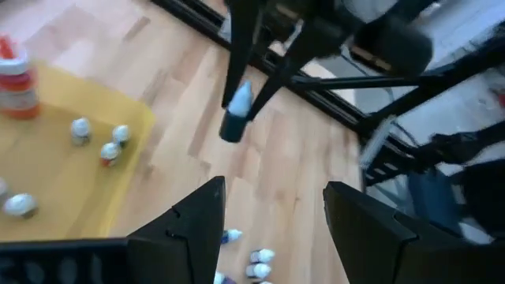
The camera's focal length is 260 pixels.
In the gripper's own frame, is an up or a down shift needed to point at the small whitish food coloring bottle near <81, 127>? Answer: down
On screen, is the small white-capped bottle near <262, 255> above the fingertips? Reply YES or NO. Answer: NO.
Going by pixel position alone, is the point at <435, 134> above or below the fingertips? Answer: Above.
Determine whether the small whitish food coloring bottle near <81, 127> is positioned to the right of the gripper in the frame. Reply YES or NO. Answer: NO.
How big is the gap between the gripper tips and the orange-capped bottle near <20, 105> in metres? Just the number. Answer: 0.329
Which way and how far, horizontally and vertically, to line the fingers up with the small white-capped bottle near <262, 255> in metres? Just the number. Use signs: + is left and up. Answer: [+0.000, -0.217]
